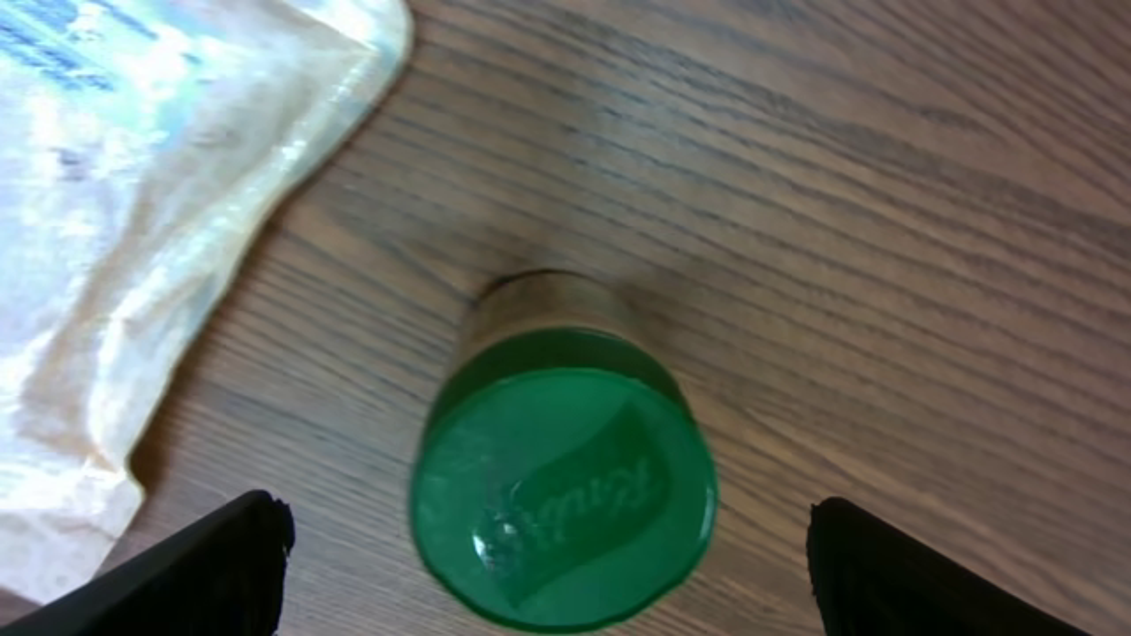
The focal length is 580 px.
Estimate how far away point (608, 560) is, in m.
0.123
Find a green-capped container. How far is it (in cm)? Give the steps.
Location: (568, 486)
Opposite edges: (435, 406), (713, 520)
Size in the image = √((713 − 435)² + (520 − 406)²) = 300 px
Actual size ≈ 6.4 cm
Depth = focal length × actual size ÷ size in the image = 580 × 6.4 ÷ 300 = 12.4 cm
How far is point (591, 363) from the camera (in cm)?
11.4
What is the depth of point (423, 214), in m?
0.183
